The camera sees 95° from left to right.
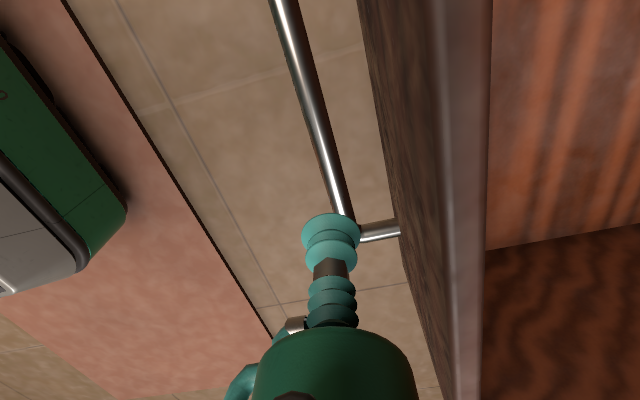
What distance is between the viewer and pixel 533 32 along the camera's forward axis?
0.953 feet

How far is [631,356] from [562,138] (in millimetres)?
236

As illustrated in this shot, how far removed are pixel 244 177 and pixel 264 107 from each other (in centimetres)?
14.7

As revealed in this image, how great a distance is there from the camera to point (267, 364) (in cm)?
6.7

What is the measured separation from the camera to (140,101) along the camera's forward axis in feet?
1.657

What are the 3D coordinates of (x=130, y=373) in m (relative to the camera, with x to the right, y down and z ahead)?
(-0.626, 0.573, 0.975)

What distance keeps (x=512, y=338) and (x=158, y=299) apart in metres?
0.779

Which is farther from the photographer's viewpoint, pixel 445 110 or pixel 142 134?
pixel 142 134

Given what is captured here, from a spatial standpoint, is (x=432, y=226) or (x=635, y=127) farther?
(x=635, y=127)

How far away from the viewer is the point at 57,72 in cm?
47.0

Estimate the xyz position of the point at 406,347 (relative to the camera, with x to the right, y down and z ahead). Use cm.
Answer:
(26.2, 44.6, 89.2)

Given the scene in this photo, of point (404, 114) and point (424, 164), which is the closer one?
point (424, 164)

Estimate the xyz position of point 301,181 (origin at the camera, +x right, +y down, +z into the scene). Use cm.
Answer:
(-3.7, -3.7, 58.6)

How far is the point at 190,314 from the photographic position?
0.801 m

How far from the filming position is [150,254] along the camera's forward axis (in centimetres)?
68.2

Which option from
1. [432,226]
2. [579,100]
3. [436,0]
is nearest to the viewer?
[436,0]

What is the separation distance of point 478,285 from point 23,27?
26.23 inches

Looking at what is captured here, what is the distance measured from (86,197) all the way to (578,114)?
70.0 centimetres

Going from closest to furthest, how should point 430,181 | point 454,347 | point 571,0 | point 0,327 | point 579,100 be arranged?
point 430,181, point 454,347, point 571,0, point 579,100, point 0,327

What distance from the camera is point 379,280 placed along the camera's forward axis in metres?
0.736

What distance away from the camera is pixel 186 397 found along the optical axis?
3.564ft

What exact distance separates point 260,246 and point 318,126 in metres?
0.533

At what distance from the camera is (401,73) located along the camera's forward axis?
154 mm
